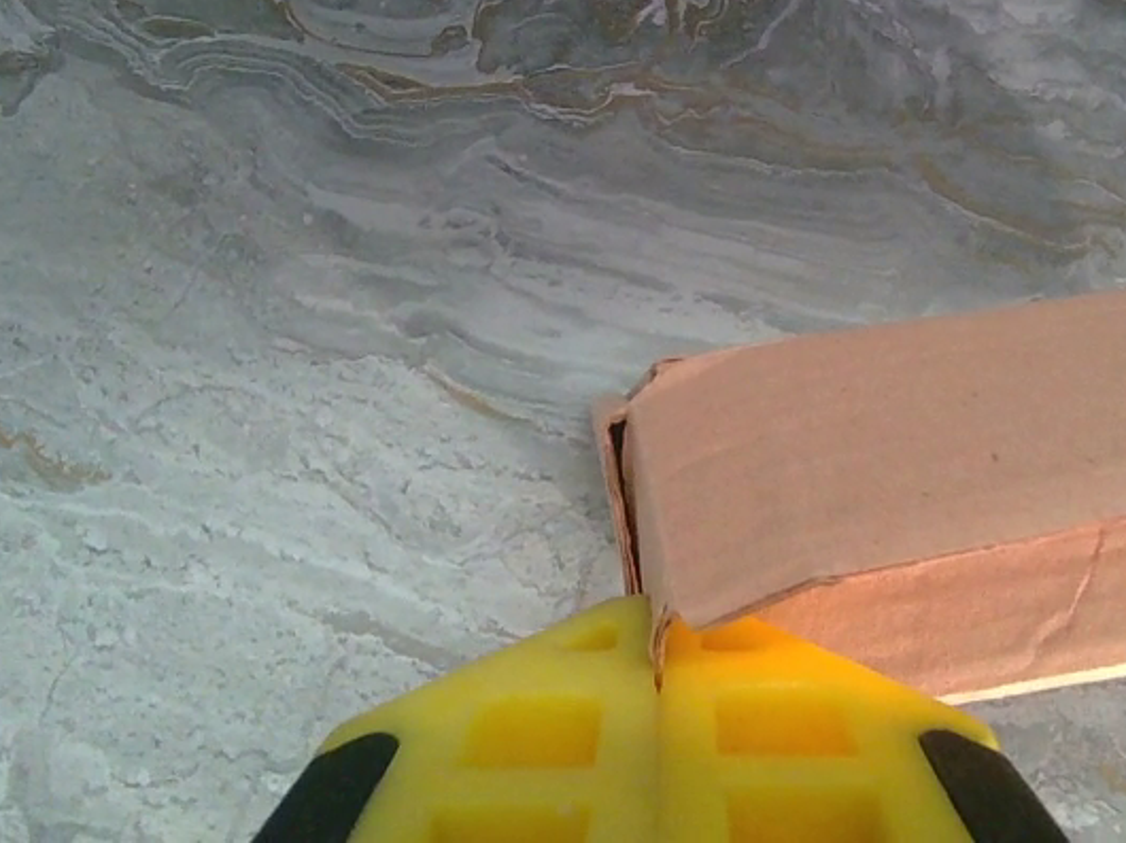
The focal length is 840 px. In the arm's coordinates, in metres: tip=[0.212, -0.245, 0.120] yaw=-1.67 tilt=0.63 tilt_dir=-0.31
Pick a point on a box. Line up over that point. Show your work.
Box: at (971, 440)
Going straight down, the gripper lands at: (585, 558)
Gap right in the image: about 0.033 m
Gap up in the image: about 0.022 m
Image right, in the arm's axes = (cos(yaw), sin(yaw)) = (cos(-1.67), sin(-1.67)) = (-0.099, -0.995)
Image up, in the arm's axes = (-sin(yaw), cos(yaw)) = (0.995, -0.099)
Move = gap right * image right + gap up * image up = 0.033 * (-0.099, -0.995) + 0.022 * (0.995, -0.099) = (0.019, -0.035) m
Goal = tip + move = (0.212, -0.245) + (0.019, -0.035) = (0.231, -0.280) m
Distance to move = sqrt(0.019^2 + (-0.035)^2) = 0.040 m
Lined up before the move (within 0.02 m)? 0.040 >= 0.02, so no
